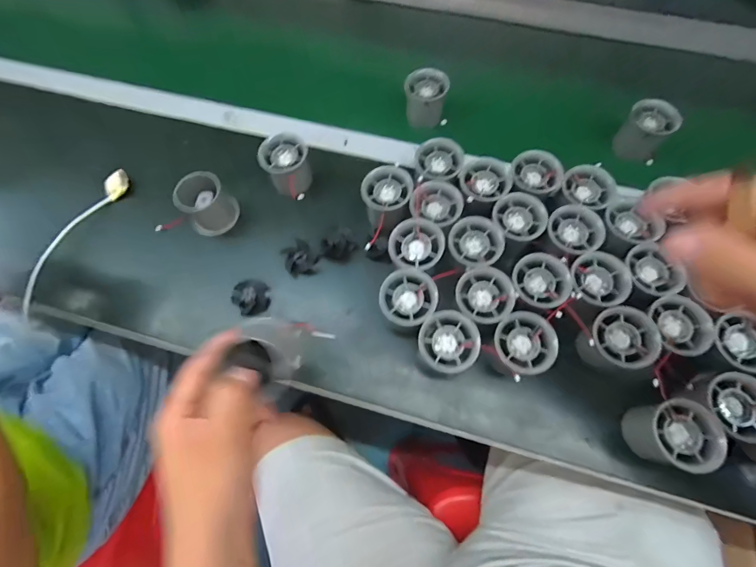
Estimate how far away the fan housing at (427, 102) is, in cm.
47.3
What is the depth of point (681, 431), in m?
0.30
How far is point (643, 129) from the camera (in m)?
0.44
